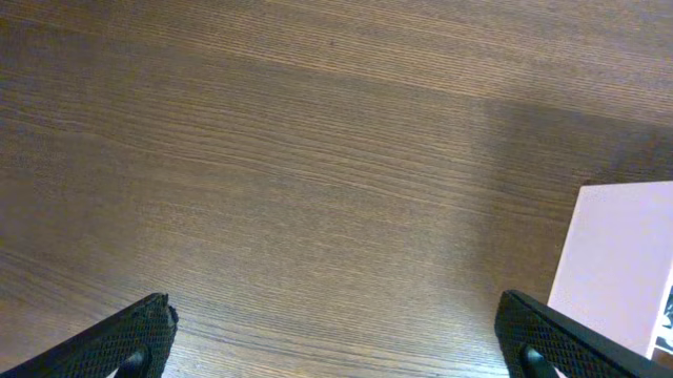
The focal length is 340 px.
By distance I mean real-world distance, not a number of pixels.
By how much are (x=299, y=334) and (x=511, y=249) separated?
0.208 m

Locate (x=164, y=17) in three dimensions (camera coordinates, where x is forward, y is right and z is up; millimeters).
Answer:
(334, -171, 171)

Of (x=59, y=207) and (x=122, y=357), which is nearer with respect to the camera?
(x=122, y=357)

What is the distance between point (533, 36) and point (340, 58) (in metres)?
0.178

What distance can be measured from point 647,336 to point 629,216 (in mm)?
80

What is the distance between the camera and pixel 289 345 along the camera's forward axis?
0.315 meters

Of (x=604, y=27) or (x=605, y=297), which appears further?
(x=604, y=27)

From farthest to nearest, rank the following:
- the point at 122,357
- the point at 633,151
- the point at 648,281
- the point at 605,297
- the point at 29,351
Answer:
the point at 29,351 → the point at 633,151 → the point at 605,297 → the point at 648,281 → the point at 122,357

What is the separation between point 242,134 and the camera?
0.325 m

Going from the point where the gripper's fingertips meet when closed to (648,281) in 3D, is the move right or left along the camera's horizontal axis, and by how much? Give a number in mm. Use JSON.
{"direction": "right", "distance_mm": 190}

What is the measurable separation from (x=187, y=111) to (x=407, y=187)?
222mm

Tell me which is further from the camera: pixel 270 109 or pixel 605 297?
pixel 270 109

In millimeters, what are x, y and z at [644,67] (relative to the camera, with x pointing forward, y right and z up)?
(301, 273, 109)

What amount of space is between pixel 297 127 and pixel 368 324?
0.636ft

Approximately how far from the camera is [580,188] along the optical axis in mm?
302

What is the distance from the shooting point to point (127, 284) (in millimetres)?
328

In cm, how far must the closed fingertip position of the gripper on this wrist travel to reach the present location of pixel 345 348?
24.3

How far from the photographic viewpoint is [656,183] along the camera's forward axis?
0.731 ft

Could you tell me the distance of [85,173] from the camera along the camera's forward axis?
335 mm

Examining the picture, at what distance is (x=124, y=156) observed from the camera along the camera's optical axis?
0.333 metres

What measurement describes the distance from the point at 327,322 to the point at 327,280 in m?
0.039

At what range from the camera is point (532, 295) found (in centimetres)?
30.2

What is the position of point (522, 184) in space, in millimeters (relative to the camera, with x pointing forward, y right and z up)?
(306, 166, 5)

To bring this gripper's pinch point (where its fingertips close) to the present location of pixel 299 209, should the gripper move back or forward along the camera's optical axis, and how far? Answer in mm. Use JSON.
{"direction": "forward", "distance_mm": 223}

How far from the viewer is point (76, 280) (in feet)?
1.088

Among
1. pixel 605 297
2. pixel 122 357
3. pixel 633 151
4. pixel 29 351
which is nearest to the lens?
pixel 122 357

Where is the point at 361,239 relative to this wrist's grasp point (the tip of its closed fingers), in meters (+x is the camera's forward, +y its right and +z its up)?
(0.219, 0.022, -0.012)
